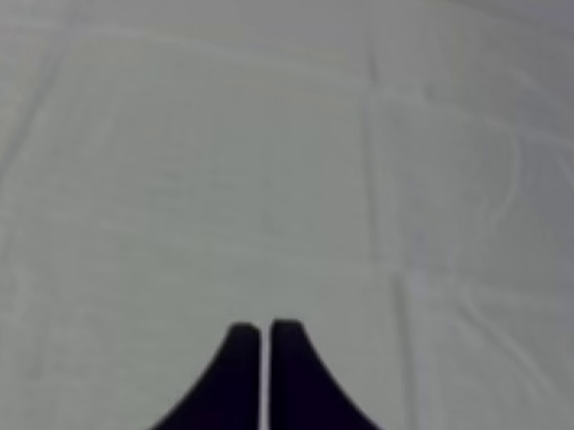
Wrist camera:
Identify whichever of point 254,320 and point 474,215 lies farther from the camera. point 474,215
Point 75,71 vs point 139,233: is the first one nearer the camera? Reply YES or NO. NO
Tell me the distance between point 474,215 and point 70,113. 27 centimeters
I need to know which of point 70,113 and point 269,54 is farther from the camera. point 269,54
